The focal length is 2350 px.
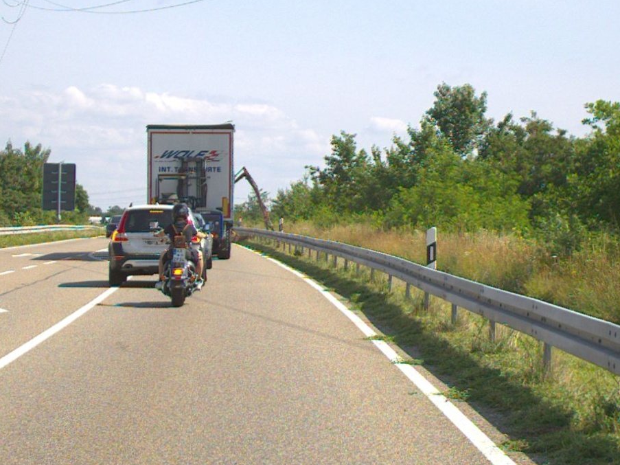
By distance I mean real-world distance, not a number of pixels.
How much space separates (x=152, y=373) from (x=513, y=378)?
11.4 feet

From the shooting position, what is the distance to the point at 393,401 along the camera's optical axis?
699 inches

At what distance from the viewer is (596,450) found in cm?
1343

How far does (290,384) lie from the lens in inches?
754

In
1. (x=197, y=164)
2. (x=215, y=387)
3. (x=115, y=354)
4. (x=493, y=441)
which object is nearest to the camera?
(x=493, y=441)

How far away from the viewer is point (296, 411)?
662 inches

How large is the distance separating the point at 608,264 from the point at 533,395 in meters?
20.9

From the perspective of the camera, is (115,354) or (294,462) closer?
(294,462)

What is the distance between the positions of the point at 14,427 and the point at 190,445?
1529 mm

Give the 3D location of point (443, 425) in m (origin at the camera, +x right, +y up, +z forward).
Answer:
(0.89, -1.28, 15.73)

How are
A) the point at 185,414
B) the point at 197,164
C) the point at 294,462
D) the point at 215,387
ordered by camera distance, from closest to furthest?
the point at 294,462, the point at 185,414, the point at 215,387, the point at 197,164

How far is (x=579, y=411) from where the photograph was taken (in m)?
15.6

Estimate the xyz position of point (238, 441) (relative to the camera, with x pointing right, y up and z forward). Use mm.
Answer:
(-445, -1293, 14615)

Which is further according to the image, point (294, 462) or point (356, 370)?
point (356, 370)

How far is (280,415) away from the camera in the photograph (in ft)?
54.3

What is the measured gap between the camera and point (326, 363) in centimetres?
2186

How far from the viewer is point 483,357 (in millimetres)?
21273

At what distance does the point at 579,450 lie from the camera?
1372 centimetres

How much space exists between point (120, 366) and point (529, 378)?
173 inches

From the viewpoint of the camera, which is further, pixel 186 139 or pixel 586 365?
pixel 186 139

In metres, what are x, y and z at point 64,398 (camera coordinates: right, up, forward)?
(-1.86, -1.25, 17.78)

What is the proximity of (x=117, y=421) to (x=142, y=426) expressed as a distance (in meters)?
0.57

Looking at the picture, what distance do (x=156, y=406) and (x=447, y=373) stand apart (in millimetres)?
3993
